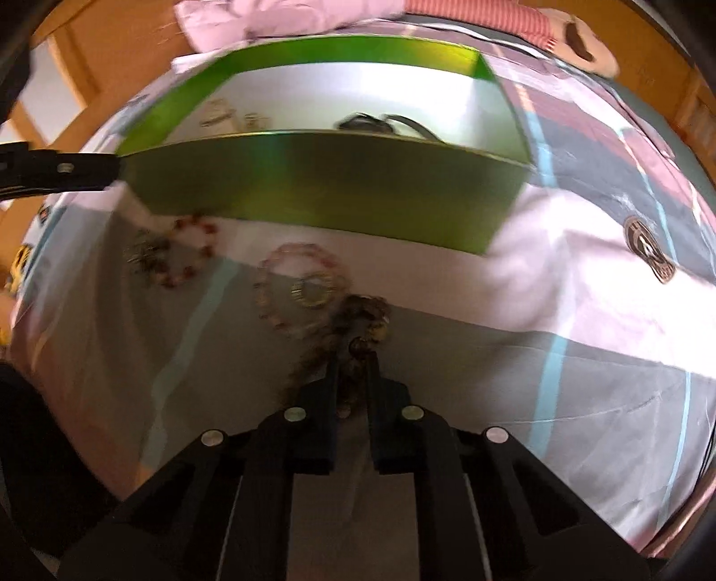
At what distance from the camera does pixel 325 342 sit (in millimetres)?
137

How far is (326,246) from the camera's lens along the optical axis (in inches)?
6.35

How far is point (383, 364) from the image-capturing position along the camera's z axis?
131 millimetres

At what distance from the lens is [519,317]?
0.443 feet

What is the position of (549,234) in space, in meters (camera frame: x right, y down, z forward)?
(0.137, -0.040, 0.155)

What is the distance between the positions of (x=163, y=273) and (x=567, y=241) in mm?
290

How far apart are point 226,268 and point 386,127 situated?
14.3cm

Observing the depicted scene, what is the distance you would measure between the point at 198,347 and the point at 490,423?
0.539 feet

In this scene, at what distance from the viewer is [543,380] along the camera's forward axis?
0.12 m

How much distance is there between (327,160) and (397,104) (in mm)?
180

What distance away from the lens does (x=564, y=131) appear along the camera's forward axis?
21.4 cm

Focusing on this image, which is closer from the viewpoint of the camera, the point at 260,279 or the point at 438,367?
the point at 438,367

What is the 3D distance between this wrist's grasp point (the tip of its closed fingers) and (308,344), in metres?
0.03

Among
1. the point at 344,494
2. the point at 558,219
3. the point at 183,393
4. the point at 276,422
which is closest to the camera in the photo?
the point at 276,422

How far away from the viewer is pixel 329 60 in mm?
212

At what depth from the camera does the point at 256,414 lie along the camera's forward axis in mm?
123

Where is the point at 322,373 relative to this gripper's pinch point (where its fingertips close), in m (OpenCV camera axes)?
(-0.017, 0.004, 0.001)

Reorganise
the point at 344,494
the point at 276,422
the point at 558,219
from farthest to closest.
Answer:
1. the point at 558,219
2. the point at 344,494
3. the point at 276,422

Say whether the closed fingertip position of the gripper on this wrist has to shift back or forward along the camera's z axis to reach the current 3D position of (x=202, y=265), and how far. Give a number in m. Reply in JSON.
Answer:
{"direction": "forward", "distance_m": 0.033}

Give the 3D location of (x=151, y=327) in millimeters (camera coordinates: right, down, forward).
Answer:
(-135, 24, 146)

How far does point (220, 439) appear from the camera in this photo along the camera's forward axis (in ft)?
0.21

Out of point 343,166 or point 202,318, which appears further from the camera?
point 202,318

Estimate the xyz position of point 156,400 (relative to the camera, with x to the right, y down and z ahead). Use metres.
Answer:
(-0.120, 0.067, 0.126)

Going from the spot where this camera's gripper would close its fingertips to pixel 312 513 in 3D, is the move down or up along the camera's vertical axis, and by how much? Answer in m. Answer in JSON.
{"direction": "down", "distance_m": 0.072}

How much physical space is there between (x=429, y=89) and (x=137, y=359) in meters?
0.35

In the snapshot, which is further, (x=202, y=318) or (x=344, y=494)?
(x=202, y=318)

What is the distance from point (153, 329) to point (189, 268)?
0.05m
